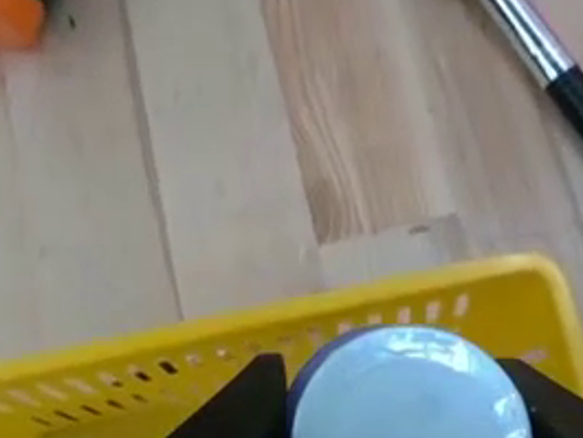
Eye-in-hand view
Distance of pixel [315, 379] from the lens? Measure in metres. 0.080 metres
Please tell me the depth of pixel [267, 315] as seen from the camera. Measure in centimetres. 15.2 centimetres
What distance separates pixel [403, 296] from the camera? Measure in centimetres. 15.2 centimetres
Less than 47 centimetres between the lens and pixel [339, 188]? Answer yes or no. Yes
